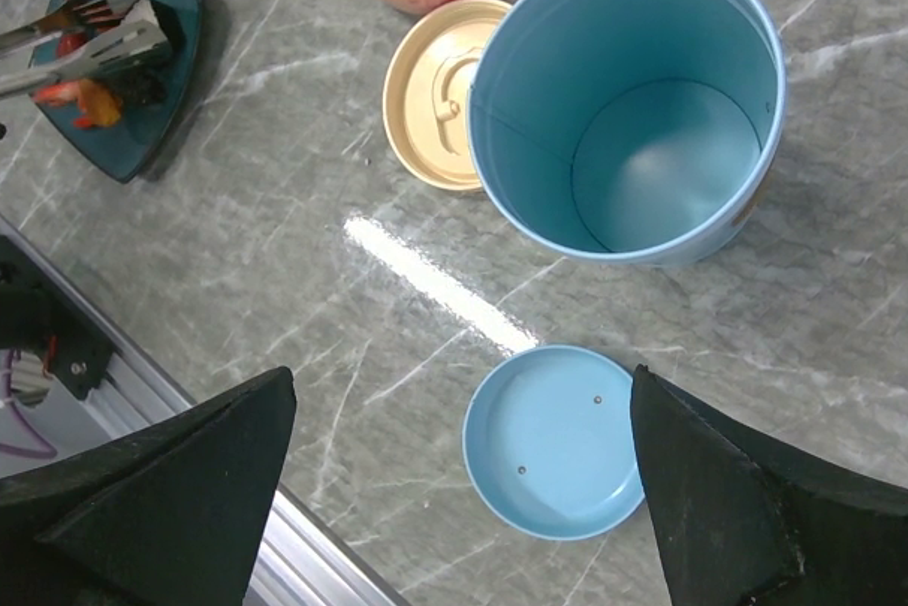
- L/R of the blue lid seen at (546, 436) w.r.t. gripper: right
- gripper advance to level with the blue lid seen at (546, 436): 9.1 cm
